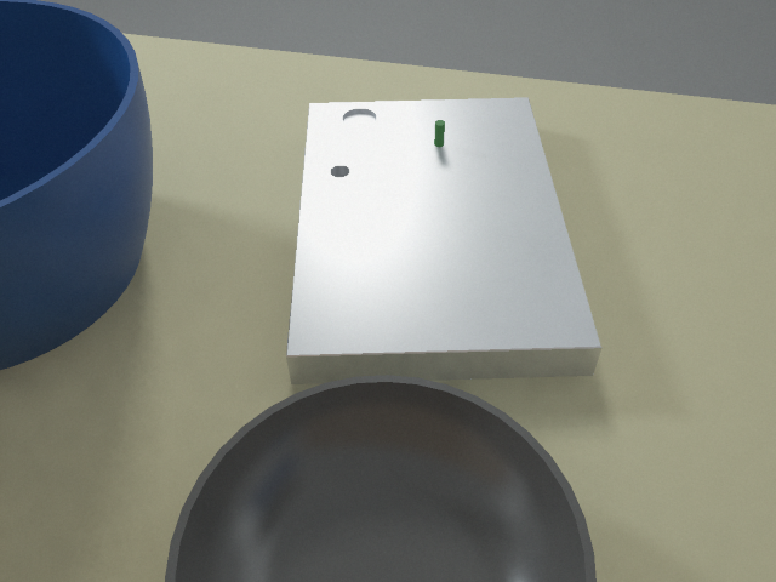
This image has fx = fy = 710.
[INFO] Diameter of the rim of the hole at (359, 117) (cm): 1.9
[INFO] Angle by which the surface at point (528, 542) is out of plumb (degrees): 47
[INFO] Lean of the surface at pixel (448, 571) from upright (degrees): 90
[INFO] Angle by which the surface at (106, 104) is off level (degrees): 77
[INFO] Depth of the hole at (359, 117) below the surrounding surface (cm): 0.3
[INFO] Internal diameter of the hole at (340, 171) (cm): 1.0
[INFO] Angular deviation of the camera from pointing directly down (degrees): 43
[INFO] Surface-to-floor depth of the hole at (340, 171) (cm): 0.6
